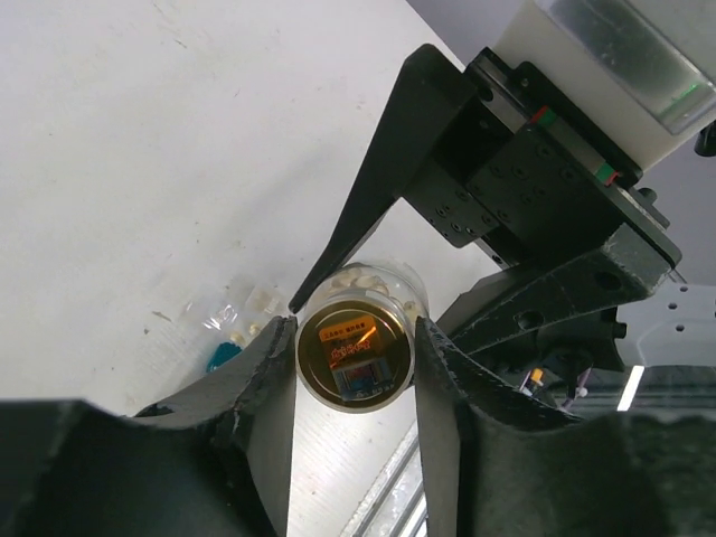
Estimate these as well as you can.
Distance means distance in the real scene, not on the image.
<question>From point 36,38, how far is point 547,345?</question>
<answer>511 millimetres</answer>
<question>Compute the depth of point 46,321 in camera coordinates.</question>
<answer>320 millimetres</answer>
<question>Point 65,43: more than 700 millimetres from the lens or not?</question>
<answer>No</answer>
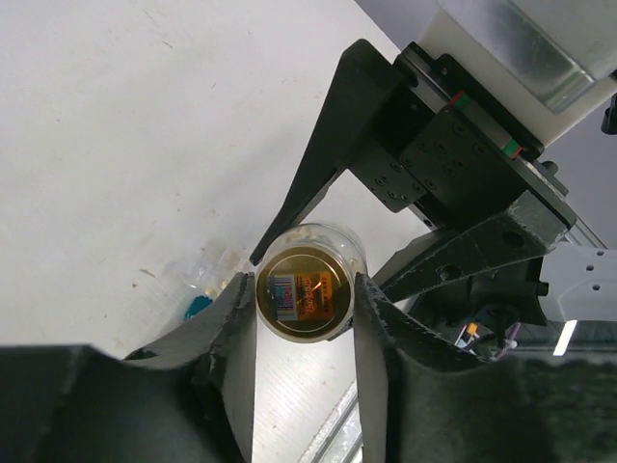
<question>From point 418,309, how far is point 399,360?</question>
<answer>412 millimetres</answer>
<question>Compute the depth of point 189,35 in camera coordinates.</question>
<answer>443 millimetres</answer>
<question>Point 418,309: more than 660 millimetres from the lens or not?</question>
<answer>No</answer>
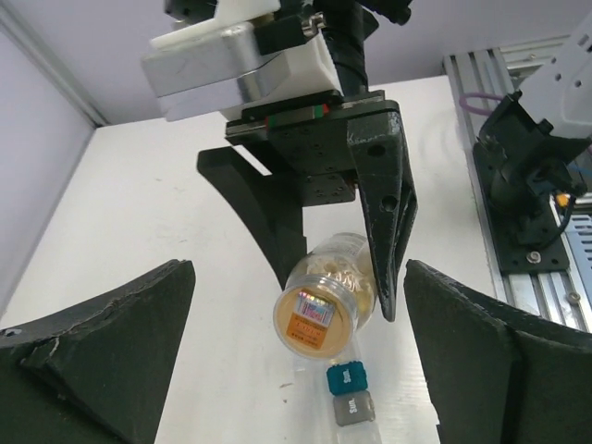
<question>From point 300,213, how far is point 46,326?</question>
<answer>180 millimetres</answer>
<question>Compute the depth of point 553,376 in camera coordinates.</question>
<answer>61 millimetres</answer>
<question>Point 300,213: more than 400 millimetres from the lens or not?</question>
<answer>No</answer>
